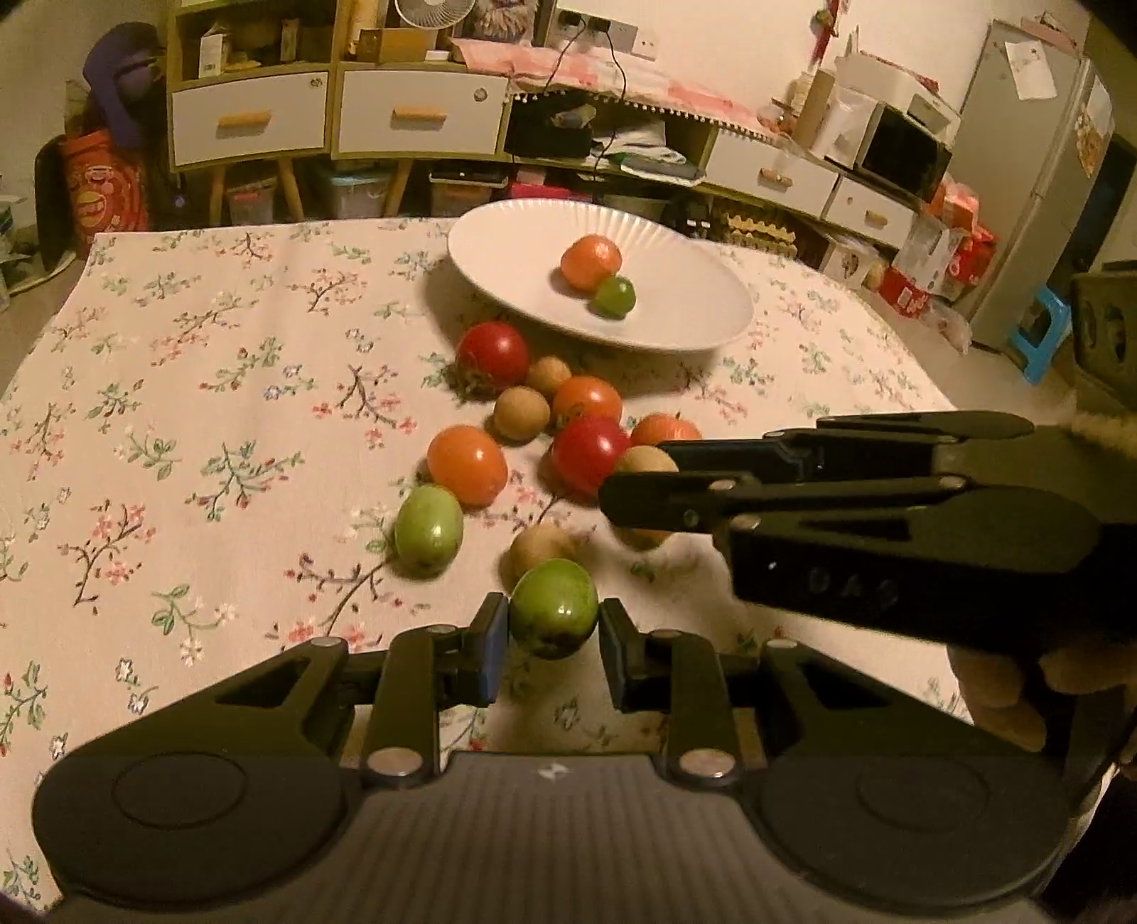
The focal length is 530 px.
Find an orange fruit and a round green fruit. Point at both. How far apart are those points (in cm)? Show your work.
Orange fruit: at (590, 261), depth ≈ 33.5 cm
Round green fruit: at (555, 608), depth ≈ 14.2 cm
Difference in the image plane ≈ 18.7 cm
Depth difference = 33.5 − 14.2 = 19.3 cm
Straight-line distance = √(difference in the image plane² + depth difference²) = √(18.7² + 19.3²) = 26.9 cm
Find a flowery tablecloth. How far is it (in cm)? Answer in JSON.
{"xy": [214, 399], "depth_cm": 23.4}
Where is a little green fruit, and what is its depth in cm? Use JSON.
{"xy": [615, 296], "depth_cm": 33.4}
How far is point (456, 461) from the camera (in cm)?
21.2
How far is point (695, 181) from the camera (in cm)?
115.8
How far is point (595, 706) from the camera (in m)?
0.181
